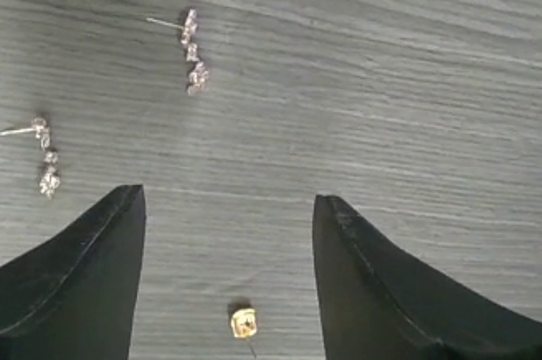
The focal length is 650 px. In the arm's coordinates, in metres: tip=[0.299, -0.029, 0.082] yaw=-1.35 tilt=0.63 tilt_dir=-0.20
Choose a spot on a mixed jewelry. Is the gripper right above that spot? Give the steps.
Mixed jewelry: at (192, 52)
Where the gripper would land: (168, 123)
Offset right in the image: about 0.008 m
Offset up in the image: about 0.023 m
Image right, in the arm's axes = (cos(yaw), sin(yaw)) = (cos(-1.35), sin(-1.35)) = (0.219, -0.976)
Image up, in the arm's axes = (-sin(yaw), cos(yaw)) = (0.976, 0.219)
Move = offset right * image right + offset up * image up = 0.008 * (0.219, -0.976) + 0.023 * (0.976, 0.219) = (0.024, -0.003) m
New position = tip + move = (0.299, -0.029) + (0.024, -0.003) = (0.323, -0.032) m
Distance to move = sqrt(0.024^2 + (-0.003)^2) = 0.024 m
Lined up (within 0.02 m)? 0.024 >= 0.02, so no
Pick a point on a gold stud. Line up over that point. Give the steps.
Gold stud: at (243, 321)
Where the gripper would land: (168, 123)
Offset right in the image: about 0.028 m
Offset up in the image: about -0.081 m
Image right, in the arm's axes = (cos(yaw), sin(yaw)) = (cos(-1.35), sin(-1.35)) = (0.219, -0.976)
Image up, in the arm's axes = (-sin(yaw), cos(yaw)) = (0.976, 0.219)
Move = offset right * image right + offset up * image up = 0.028 * (0.219, -0.976) + (-0.081) * (0.976, 0.219) = (-0.073, -0.045) m
New position = tip + move = (0.299, -0.029) + (-0.073, -0.045) = (0.226, -0.074) m
Distance to move = sqrt((-0.073)^2 + (-0.045)^2) = 0.086 m
Already lined up (within 0.02 m)? 0.086 >= 0.02, so no
